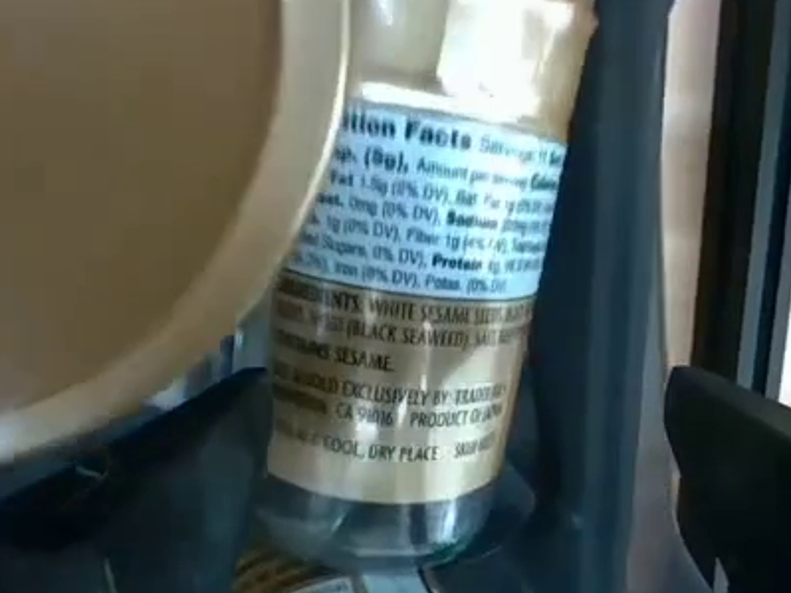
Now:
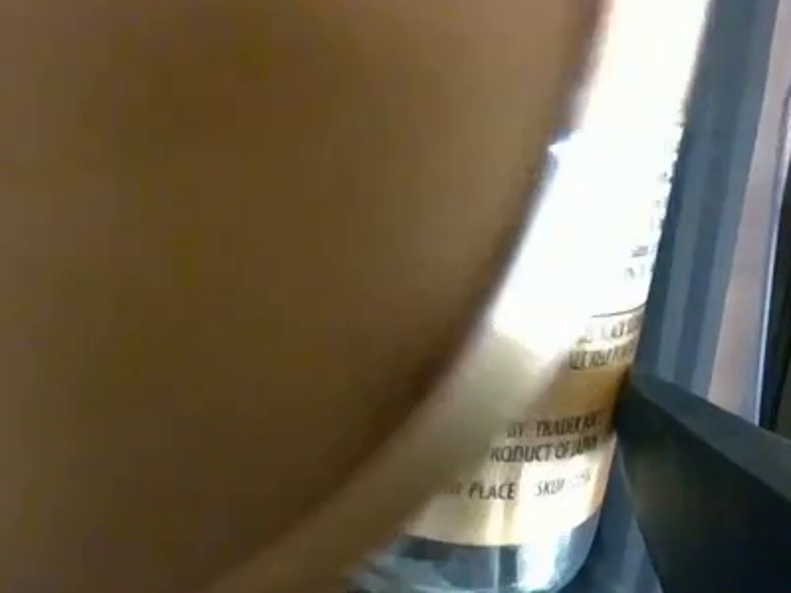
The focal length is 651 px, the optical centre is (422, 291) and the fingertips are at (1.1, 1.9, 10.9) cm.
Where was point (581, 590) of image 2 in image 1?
[541, 519]
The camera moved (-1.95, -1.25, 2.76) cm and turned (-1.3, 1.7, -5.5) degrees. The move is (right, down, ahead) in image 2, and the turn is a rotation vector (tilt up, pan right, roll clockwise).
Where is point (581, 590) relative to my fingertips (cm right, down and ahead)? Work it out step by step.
Match in image 1: (541, 519)
Lens distortion: small
With the camera's turn undone = (541, 519) rotated by (1.3, -1.7, 5.5) degrees = (499, 511)
Disparity in x = 499 - 581 = -82 px
Pixels from centre = 499 - 422 = 77 px
Depth = (focal length * move right - pixels from centre * move ahead) / disparity = (651 * (-1.95) - 77 * 2.76) / (-82) = (-1269.45 - 212.52) / (-82) = -1481.97 / (-82) = 18.1 cm
Right of the camera = (x - centre x) * depth / focal length = (581 - 422) * 18.1 / 651 = 4.4 cm
Down from the camera = (y - centre y) * depth / focal length = (590 - 291) * 18.1 / 651 = 8.3 cm
Offset = (right, down, depth) - fingertips = (4.4, 8.3, 18.1) - (1.1, 1.9, 10.9) = (3.3, 6.4, 7.2) cm
Is that point where the fingertips would close? no
